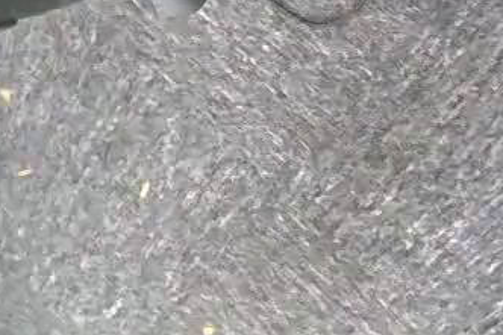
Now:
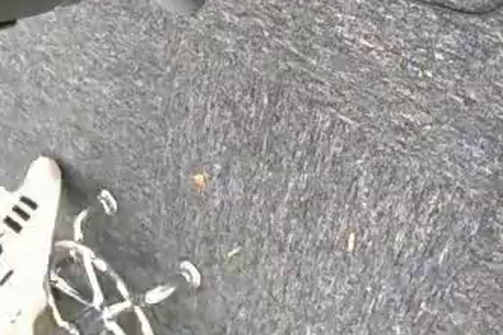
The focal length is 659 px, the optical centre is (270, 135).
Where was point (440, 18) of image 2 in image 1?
[275, 15]
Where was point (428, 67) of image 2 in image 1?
[253, 54]
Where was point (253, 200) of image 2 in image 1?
[58, 129]
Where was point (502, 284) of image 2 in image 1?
[269, 255]
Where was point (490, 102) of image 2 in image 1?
[298, 100]
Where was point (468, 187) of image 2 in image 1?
[262, 168]
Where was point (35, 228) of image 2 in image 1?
out of view
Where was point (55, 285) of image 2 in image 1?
out of view
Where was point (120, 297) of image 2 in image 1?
out of view
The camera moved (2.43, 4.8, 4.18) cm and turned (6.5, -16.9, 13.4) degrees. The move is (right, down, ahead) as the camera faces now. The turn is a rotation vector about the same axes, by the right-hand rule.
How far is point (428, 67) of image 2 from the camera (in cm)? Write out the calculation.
In image 1: (253, 54)
Lens distortion: small
With the camera's turn undone = (253, 54) rotated by (-6.5, 16.9, -13.4) degrees = (439, 111)
Shift in y = 111 − 67 = 44 px
Pixels from centre = 111 − 135 = -24 px
Depth = (focal length × move down − pixels from centre × move ahead) ÷ shift = (659 × 4.8 − (-24) × 4.18) ÷ 44 = (3163.2 − (-100.32)) ÷ 44 = 3263.52 ÷ 44 = 74.2 cm
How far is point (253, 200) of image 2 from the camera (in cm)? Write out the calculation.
In image 1: (58, 129)
Lens distortion: small
With the camera's turn undone = (58, 129) rotated by (-6.5, 16.9, -13.4) degrees = (270, 228)
Shift in y = 228 − 200 = 28 px
Pixels from centre = 228 − 135 = 93 px
Depth = (focal length × move down − pixels from centre × move ahead) ÷ shift = (659 × 4.8 − 93 × 4.18) ÷ 28 = (3163.2 − 388.74) ÷ 28 = 2774.46 ÷ 28 = 99.1 cm
